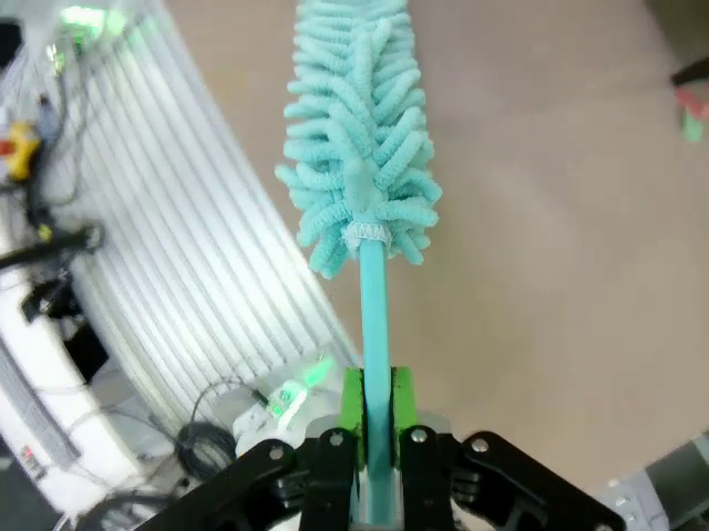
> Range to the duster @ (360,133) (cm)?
Roughly 13.7 cm
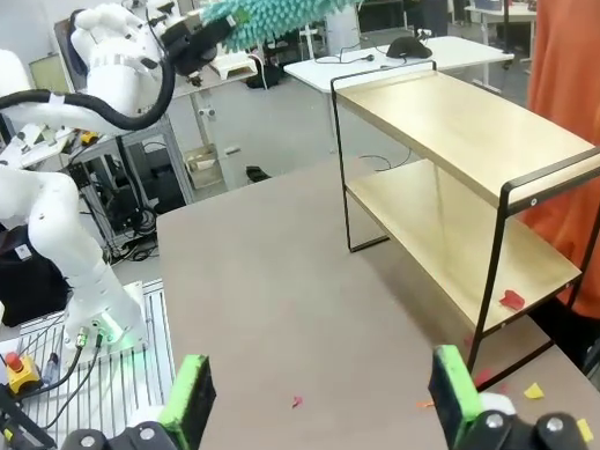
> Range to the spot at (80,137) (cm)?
Roughly 217.6 cm
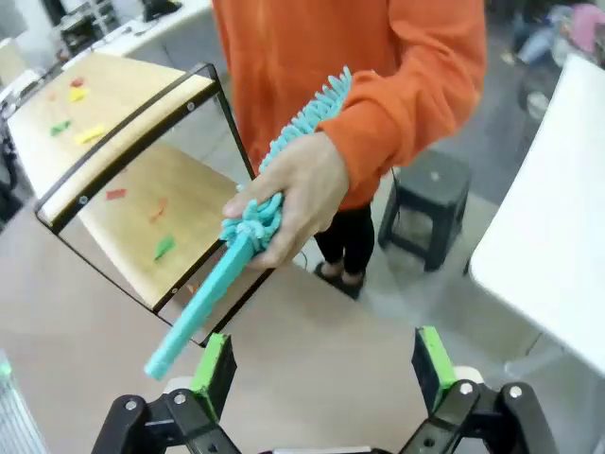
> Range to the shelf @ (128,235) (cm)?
Roughly 44.8 cm
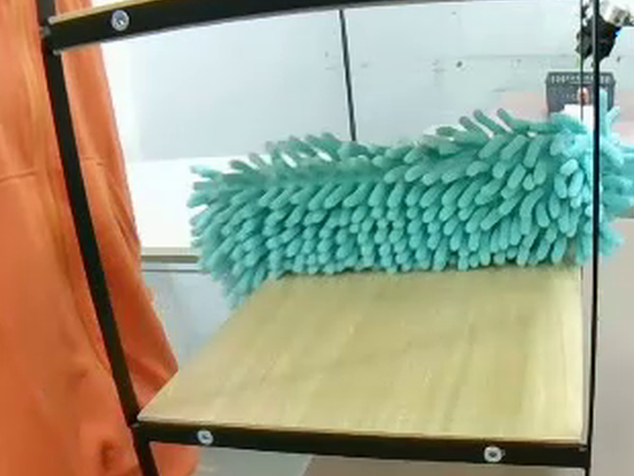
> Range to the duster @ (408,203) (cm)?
Roughly 46.1 cm
